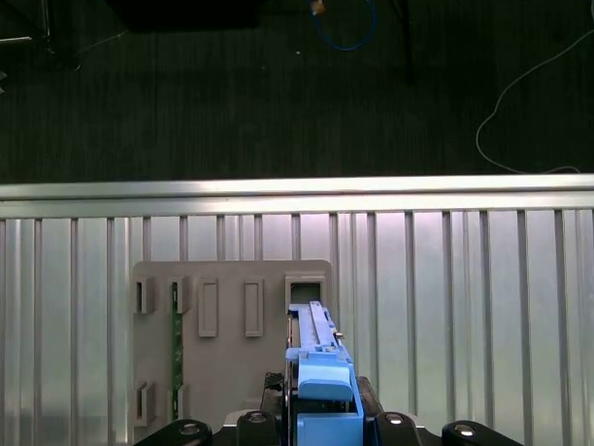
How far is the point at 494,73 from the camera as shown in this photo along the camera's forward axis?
124.9 centimetres

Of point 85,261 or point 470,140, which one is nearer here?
point 85,261

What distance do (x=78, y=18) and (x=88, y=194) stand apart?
3.806 ft

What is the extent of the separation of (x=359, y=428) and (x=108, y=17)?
1.489 m

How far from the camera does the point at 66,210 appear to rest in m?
0.406

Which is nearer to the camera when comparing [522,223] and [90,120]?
[522,223]

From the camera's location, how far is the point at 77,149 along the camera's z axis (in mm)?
1231

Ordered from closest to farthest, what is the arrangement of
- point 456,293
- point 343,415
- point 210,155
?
point 343,415 → point 456,293 → point 210,155

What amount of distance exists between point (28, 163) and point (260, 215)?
1.188 metres

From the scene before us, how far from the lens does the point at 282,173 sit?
123.0 cm

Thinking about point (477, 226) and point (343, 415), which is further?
point (477, 226)

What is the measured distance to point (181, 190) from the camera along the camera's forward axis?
0.405 m

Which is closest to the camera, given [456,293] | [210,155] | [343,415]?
[343,415]

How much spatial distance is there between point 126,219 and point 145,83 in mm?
994

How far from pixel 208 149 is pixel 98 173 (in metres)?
0.365

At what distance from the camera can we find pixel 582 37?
1263mm

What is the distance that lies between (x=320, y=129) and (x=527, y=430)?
995 mm

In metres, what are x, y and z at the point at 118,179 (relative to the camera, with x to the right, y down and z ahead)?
(-0.575, -0.141, 1.229)

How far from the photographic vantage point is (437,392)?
40.0cm

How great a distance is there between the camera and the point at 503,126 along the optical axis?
4.074ft

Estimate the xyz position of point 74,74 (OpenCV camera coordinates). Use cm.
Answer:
(-72.7, -48.5, 123.8)

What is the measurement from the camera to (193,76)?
1237 mm

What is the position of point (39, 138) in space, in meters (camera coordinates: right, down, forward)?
(-0.839, -0.275, 1.233)
